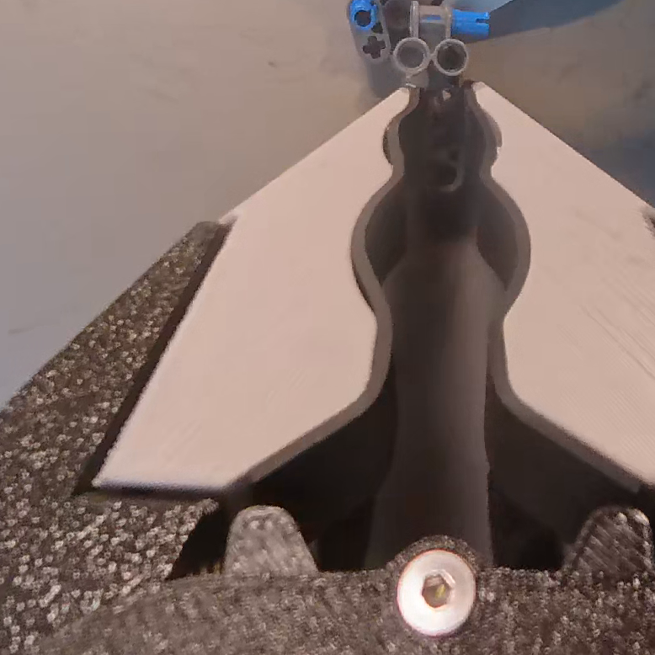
Q: Find the distance between the spot at pixel column 564, row 192 and the camera. Answer in a sentence.
A: The distance between the lens and the spot at pixel column 564, row 192 is 3.8 inches.
Q: Is the camera more than 2 inches away from the spot at pixel column 549, row 165?
A: yep
Q: Find the real distance, not the image one, between the spot at pixel column 564, row 192 and the spot at pixel column 577, row 507. Answer in a sentence.
A: The segment joining the spot at pixel column 564, row 192 and the spot at pixel column 577, row 507 has a length of 1.8 inches.
Q: Report the depth value at the spot at pixel column 77, row 196. Answer in a sentence.
A: The spot at pixel column 77, row 196 has a depth from the camera of 5.8 inches.
Q: Distance from camera: which is greater, the spot at pixel column 501, row 11 or the spot at pixel column 577, row 507? Answer in a sentence.
A: Of the pair the spot at pixel column 501, row 11 and the spot at pixel column 577, row 507, the one farther out is the spot at pixel column 501, row 11.
Q: Compare the spot at pixel column 285, row 141 with the spot at pixel column 165, row 446: which one is closer to the camera? Answer in a sentence.
A: In this photo, of the spot at pixel column 285, row 141 and the spot at pixel column 165, row 446, the one closer to the camera is the spot at pixel column 165, row 446.
